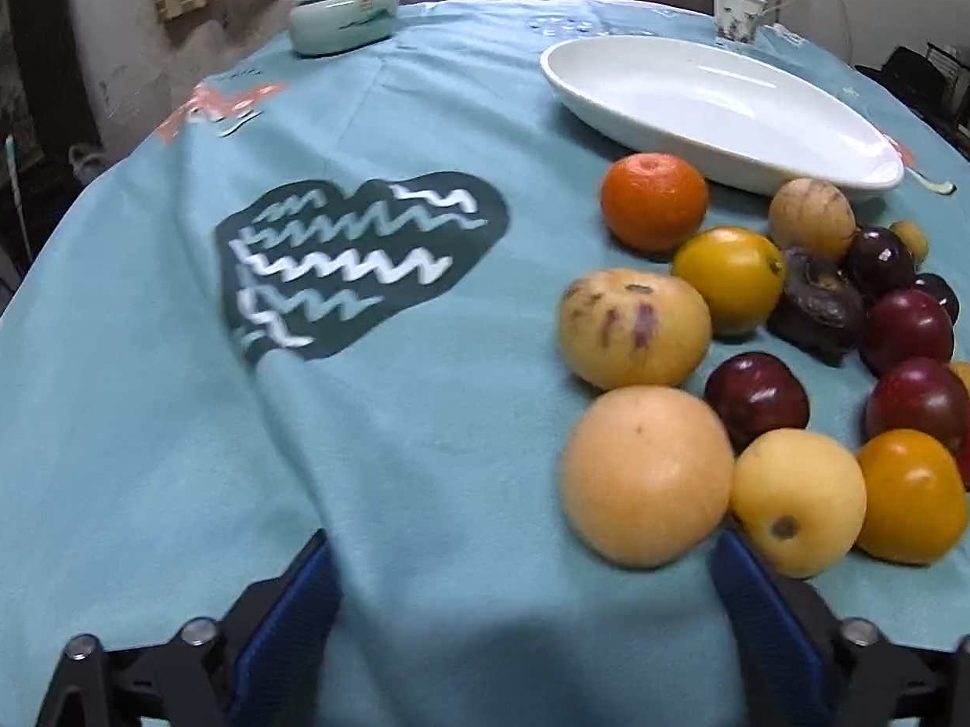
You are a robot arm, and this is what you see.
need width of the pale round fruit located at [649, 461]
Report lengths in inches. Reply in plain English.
The breadth of the pale round fruit located at [649, 461] is about 1.6in.
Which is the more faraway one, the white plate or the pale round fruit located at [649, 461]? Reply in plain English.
Out of the white plate and the pale round fruit located at [649, 461], the one further from the camera is the white plate.
